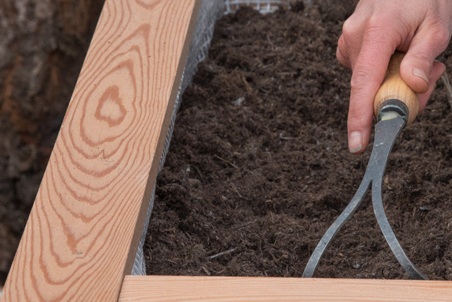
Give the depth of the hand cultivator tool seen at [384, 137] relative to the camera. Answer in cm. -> around 117.2 centimetres
